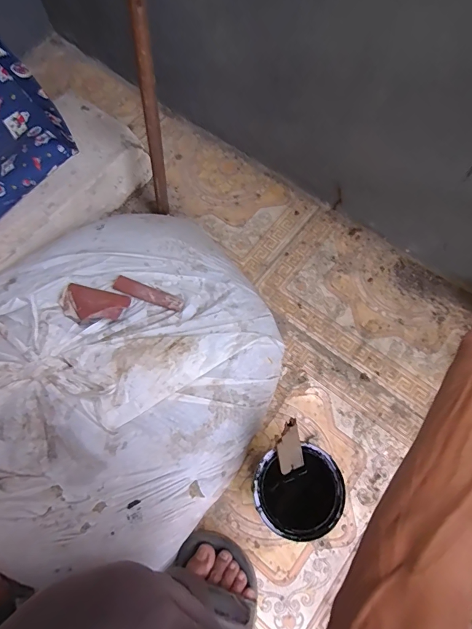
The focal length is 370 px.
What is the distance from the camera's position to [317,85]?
53.8 centimetres

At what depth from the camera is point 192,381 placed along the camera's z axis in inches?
19.16

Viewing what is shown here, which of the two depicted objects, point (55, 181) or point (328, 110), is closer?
point (328, 110)

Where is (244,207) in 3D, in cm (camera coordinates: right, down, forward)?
(1.6, -20.7, 71.8)

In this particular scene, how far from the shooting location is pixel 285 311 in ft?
2.09

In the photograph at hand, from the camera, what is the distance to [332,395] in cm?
58.6

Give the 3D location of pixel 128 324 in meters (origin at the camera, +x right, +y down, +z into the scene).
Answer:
(-0.148, 0.013, 0.516)

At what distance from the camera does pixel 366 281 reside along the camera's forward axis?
652 millimetres

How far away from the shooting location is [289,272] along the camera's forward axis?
2.171ft

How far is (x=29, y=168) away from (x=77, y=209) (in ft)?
0.30

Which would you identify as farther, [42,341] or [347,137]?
[347,137]

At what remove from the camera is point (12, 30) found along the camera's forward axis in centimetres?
92.5

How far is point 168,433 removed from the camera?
1.567ft

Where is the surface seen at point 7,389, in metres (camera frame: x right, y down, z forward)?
(-0.300, 0.099, 0.489)

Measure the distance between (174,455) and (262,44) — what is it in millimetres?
592

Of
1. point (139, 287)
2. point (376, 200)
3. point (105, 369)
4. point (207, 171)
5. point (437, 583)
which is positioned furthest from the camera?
point (207, 171)

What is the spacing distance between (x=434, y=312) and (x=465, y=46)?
1.234ft

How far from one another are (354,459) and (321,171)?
47.4 cm

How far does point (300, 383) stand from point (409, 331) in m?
0.20

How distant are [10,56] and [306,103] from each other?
1.299 feet

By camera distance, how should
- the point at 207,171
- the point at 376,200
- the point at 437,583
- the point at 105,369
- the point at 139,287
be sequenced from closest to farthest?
the point at 437,583, the point at 105,369, the point at 139,287, the point at 376,200, the point at 207,171

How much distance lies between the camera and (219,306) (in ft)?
1.70
